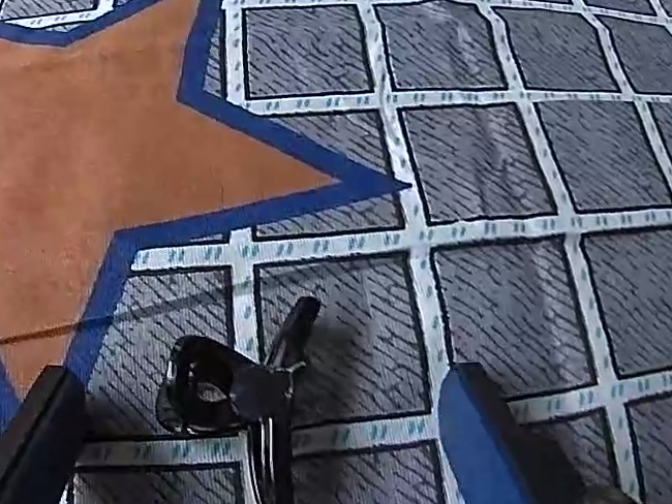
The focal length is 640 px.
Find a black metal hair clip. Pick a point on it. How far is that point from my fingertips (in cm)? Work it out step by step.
Where the fingertips would meet: at (264, 391), depth: about 12.9 cm
Black metal hair clip: at (215, 388), depth: about 11.4 cm
Forward = object depth - fingertip depth = 11.4 - 12.9 = -1.5 cm
Right of the fingertips: about -0.9 cm
Down from the fingertips: about -0.5 cm
Total distance = sqrt(forward^2 + right^2 + down^2) = sqrt((-1.5)^2 + (-0.9)^2 + (-0.5)^2) = 1.8 cm
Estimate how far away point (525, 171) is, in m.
0.149
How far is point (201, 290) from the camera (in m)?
0.134
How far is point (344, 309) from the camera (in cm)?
13.2
